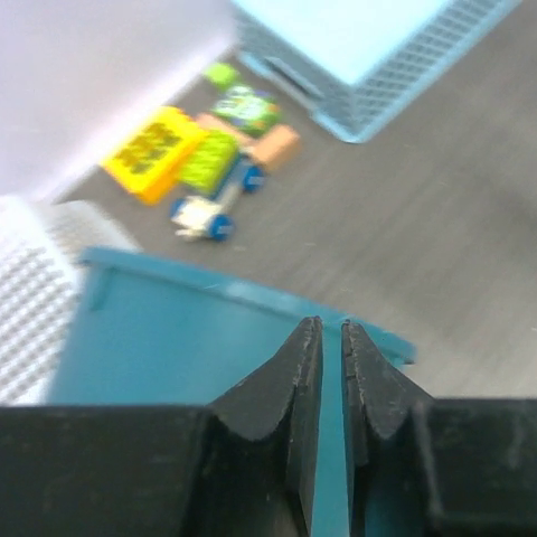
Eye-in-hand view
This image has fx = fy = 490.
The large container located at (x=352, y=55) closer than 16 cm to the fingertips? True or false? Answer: false
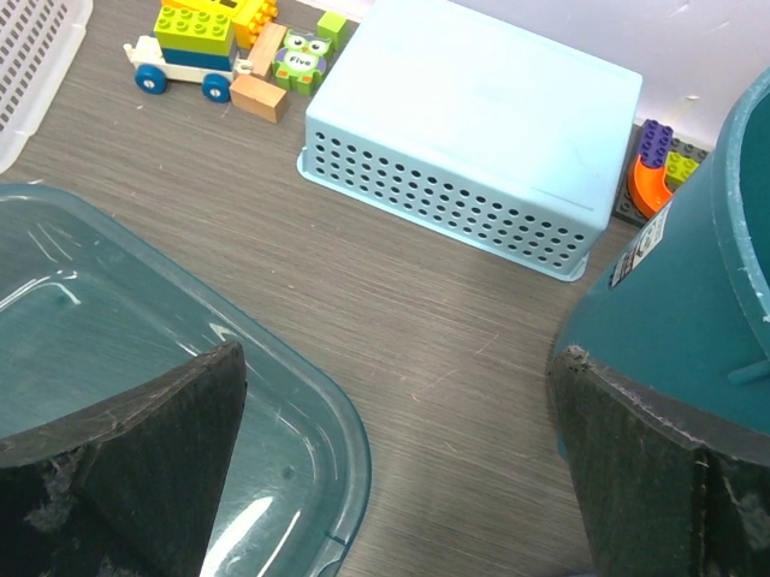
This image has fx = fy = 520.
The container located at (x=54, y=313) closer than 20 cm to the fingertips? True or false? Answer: false
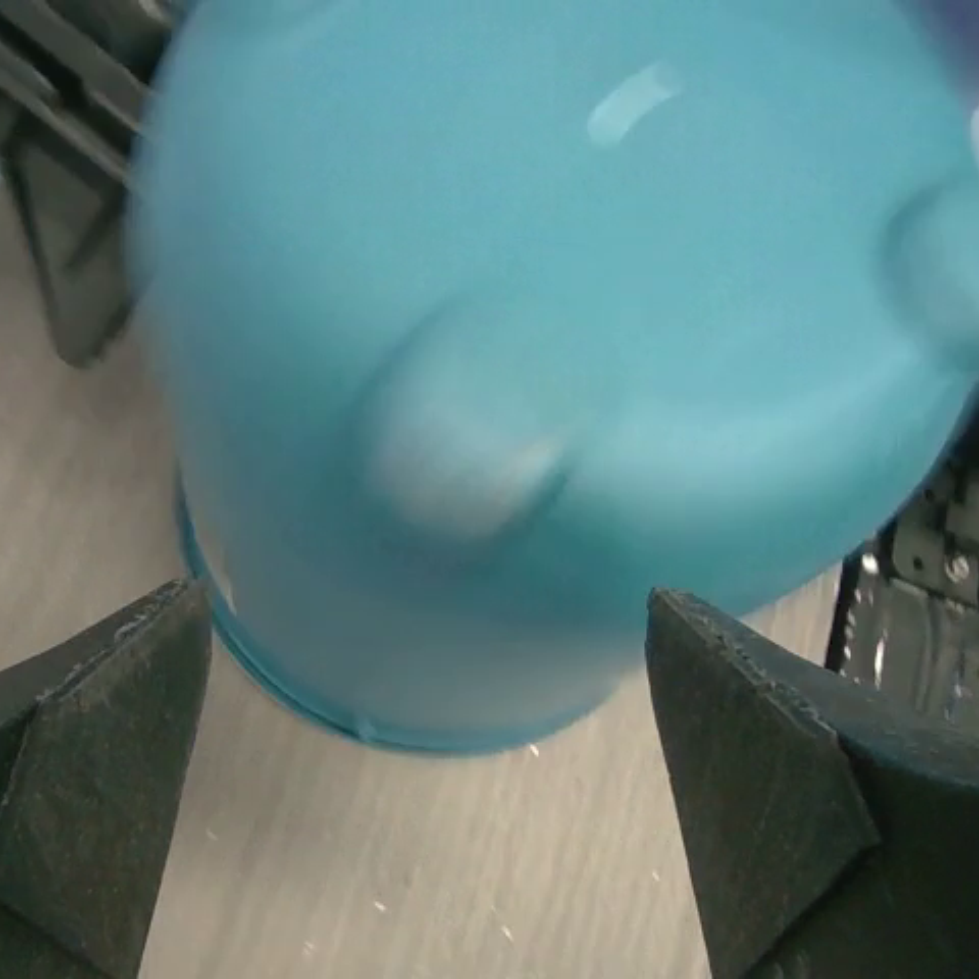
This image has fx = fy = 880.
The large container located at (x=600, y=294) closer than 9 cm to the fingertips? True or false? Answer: true
